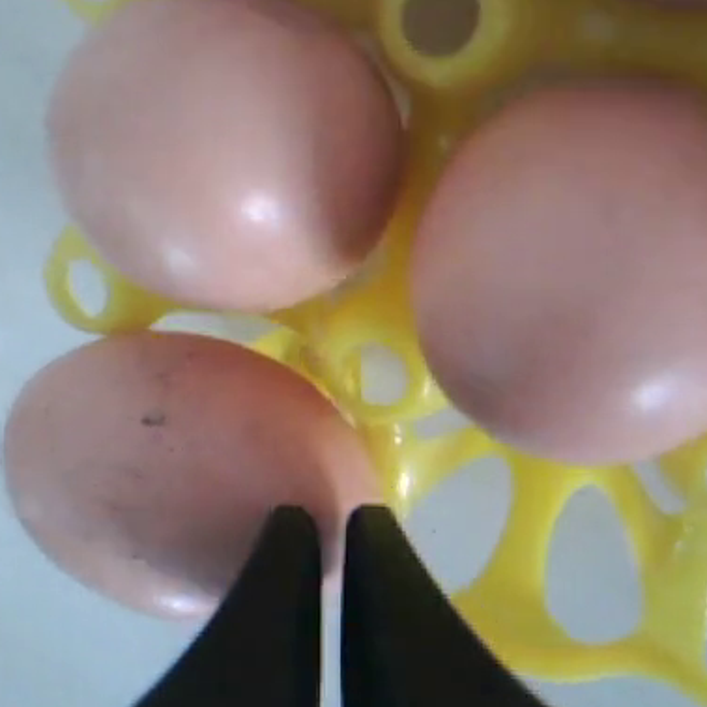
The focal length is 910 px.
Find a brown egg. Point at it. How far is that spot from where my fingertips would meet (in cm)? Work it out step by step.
Where the fingertips would meet: pixel (326, 598), depth ≈ 12.0 cm
Brown egg: pixel (225, 126), depth ≈ 10.1 cm
Ahead = object depth - fingertip depth = 10.1 - 12.0 = -1.9 cm
Right of the fingertips ≈ -1.1 cm
Down from the fingertips ≈ -5.7 cm
Straight-line distance = √(ahead² + right² + down²) = √((-1.9)² + (-1.1)² + (-5.7)²) = 6.1 cm
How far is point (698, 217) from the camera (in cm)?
9.4
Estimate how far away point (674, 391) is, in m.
0.10
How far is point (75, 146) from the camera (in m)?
0.11
